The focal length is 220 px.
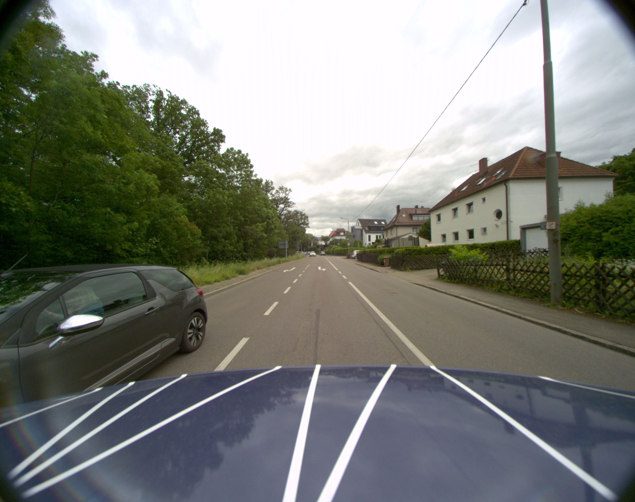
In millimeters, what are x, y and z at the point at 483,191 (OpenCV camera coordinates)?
(16011, -5969, 21657)

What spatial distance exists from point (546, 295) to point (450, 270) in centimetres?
407

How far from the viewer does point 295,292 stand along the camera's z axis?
9319mm

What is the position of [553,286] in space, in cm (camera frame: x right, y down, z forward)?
(562, 80, 534)

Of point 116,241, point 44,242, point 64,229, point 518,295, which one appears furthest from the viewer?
point 116,241

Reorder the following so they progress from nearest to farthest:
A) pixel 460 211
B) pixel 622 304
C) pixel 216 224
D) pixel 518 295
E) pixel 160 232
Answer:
pixel 622 304 → pixel 518 295 → pixel 160 232 → pixel 216 224 → pixel 460 211

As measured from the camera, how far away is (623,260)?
7.13 meters

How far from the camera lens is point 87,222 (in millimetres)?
10919

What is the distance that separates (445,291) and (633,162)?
142ft

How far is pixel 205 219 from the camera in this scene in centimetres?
2152

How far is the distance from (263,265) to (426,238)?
2737 centimetres

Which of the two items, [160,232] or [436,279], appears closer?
[436,279]

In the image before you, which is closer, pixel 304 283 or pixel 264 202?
pixel 304 283

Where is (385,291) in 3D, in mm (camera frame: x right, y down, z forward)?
(2780, 1552, 9232)

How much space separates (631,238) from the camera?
7.00 m

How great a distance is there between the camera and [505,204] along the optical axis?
63.2ft

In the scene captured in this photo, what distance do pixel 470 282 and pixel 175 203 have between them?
1794cm

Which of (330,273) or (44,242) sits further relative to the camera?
(330,273)

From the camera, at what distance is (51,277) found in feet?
32.3

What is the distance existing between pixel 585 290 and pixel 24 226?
1707 cm

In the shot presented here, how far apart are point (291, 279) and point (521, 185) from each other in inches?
811

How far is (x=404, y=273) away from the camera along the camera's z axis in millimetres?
15477

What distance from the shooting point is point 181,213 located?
16.5 meters
